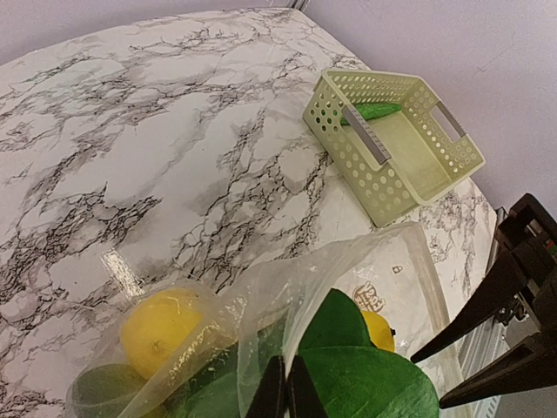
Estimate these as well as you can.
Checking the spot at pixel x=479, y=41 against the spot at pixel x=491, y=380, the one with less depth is the spot at pixel x=491, y=380.
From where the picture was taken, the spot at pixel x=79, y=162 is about 9.5 inches away.
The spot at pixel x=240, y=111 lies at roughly 14.2 inches from the camera.
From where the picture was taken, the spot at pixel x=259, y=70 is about 16.5 inches away.
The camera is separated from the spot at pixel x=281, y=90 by 16.3 inches.
